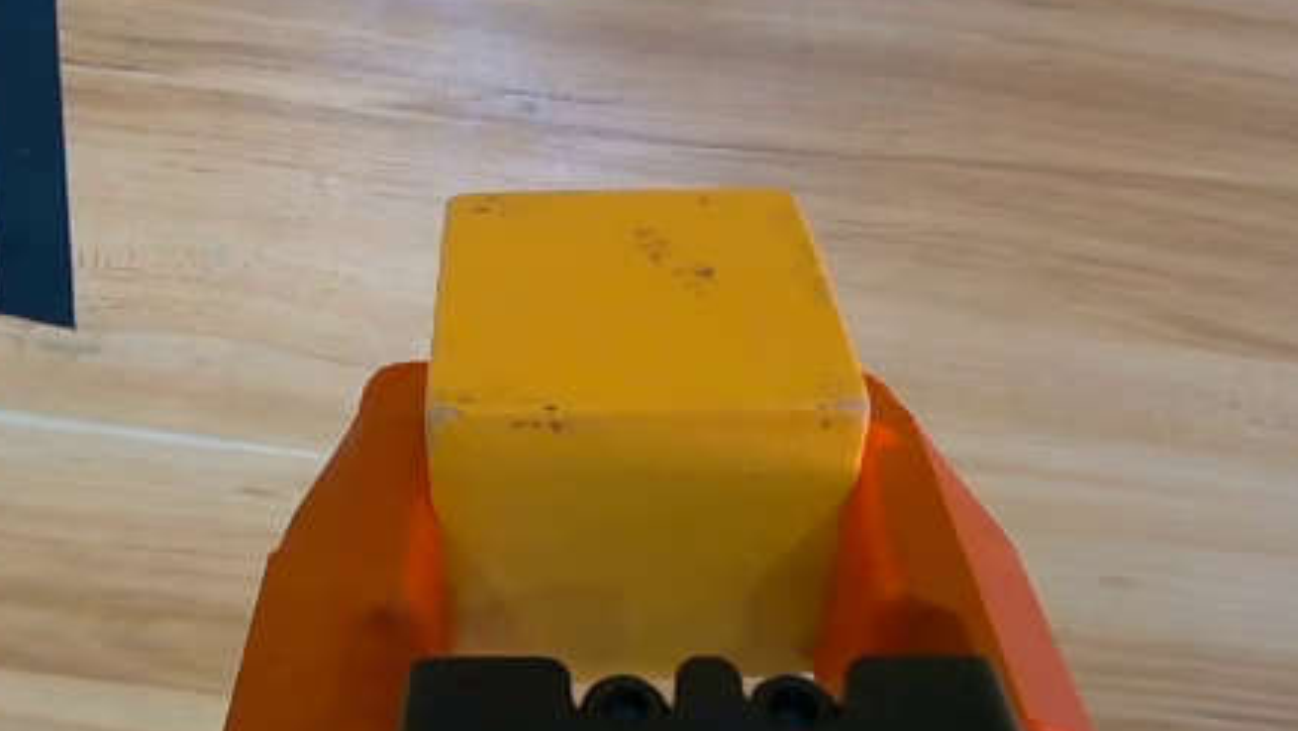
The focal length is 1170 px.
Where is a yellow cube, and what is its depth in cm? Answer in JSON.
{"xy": [646, 405], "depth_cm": 11.8}
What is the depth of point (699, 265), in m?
0.136
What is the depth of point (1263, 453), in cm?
30.1
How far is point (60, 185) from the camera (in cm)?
27.3
